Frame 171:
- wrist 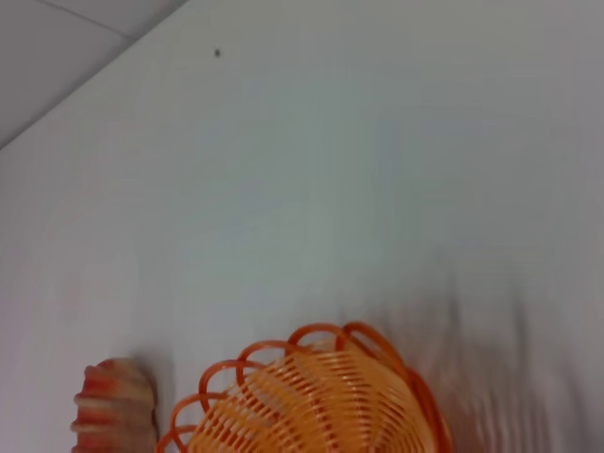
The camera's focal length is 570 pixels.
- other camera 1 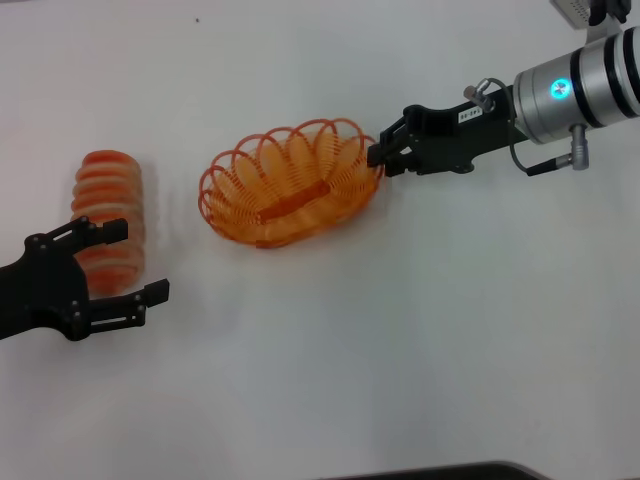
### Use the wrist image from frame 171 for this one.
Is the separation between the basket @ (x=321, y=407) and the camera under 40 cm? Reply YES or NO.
YES.

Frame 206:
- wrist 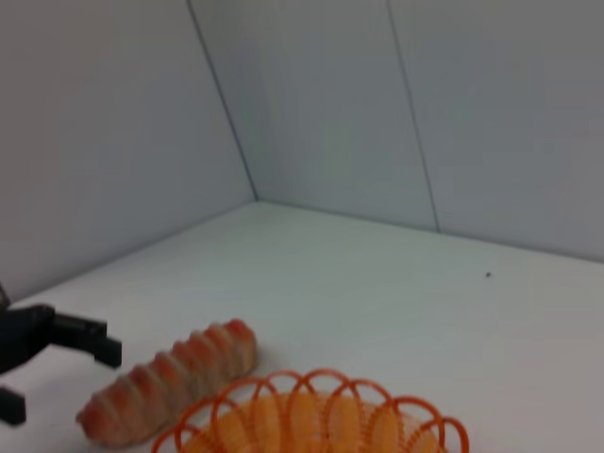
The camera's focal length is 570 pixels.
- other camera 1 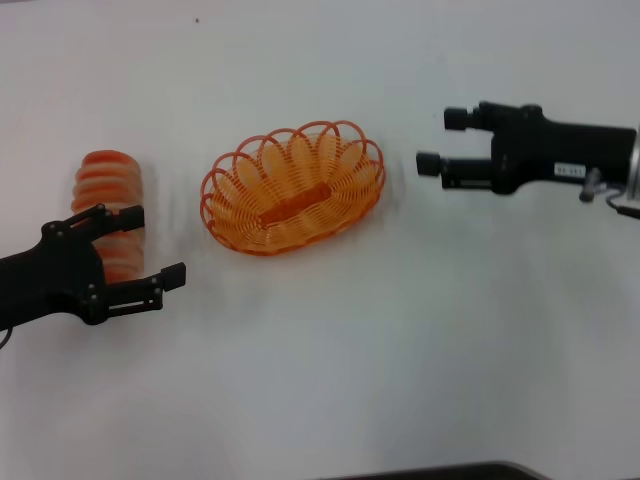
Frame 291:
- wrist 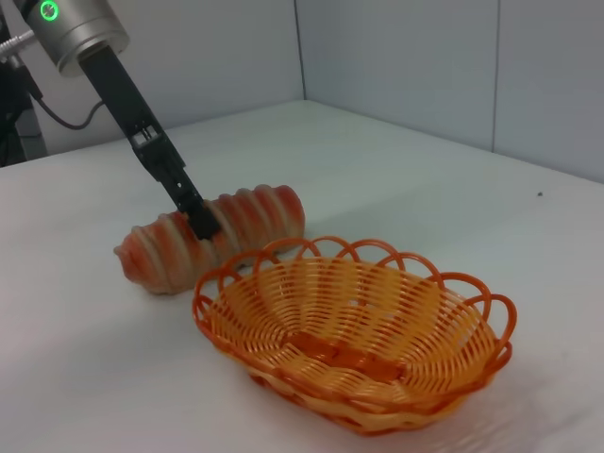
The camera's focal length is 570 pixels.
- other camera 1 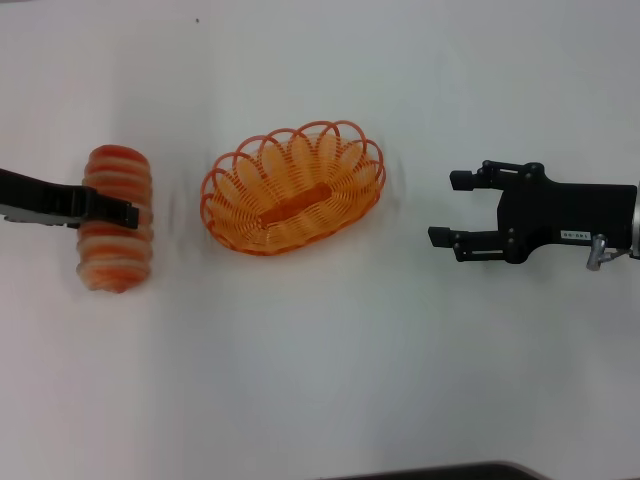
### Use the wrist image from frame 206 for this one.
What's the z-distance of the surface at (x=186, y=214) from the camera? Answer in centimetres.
90.8 cm.

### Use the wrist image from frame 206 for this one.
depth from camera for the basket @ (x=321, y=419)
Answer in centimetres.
34.9 cm.

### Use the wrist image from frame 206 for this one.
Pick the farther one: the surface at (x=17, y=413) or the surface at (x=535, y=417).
The surface at (x=17, y=413).

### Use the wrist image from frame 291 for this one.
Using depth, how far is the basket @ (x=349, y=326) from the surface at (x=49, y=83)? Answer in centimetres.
62.3 cm.

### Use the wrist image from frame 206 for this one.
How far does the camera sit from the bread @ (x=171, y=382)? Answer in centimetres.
41.4 cm.

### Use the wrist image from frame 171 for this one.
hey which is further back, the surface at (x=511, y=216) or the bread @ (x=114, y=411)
The bread @ (x=114, y=411).

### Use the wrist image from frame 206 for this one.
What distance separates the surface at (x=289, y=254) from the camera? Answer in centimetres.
68.5 cm.

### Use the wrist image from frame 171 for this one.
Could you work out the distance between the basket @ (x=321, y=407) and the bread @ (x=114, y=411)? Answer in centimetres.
16.9 cm.

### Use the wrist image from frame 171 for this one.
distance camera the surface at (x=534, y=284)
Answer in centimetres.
21.0 cm.

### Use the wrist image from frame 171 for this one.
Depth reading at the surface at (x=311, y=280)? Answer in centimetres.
28.9 cm.

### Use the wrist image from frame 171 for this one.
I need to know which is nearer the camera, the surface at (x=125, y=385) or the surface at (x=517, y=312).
The surface at (x=517, y=312).

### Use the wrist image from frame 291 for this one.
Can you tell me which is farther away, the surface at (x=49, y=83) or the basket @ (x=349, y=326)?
The surface at (x=49, y=83).

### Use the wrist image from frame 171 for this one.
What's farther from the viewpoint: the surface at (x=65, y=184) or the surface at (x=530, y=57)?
The surface at (x=65, y=184).

